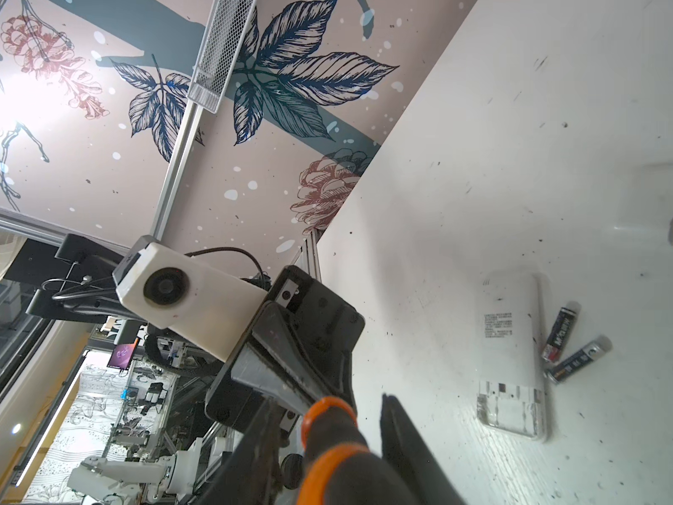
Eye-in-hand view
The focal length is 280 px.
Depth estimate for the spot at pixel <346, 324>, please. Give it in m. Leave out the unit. 0.20
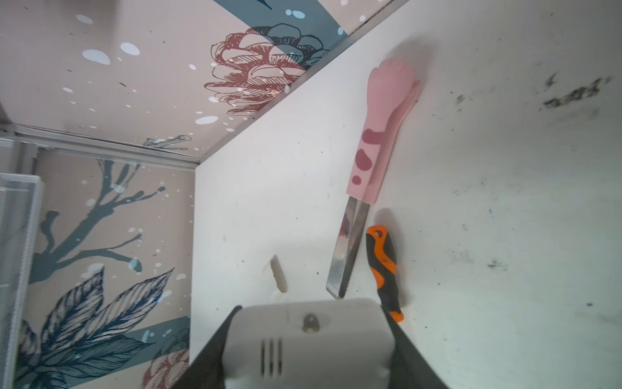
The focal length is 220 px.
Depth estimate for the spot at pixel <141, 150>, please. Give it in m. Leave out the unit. 0.64
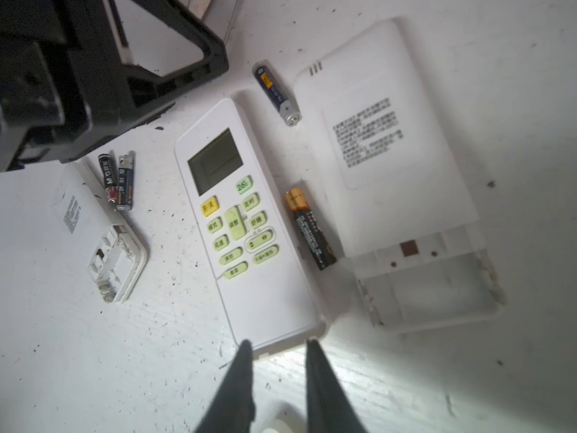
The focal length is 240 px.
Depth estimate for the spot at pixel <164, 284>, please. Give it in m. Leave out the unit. 0.18
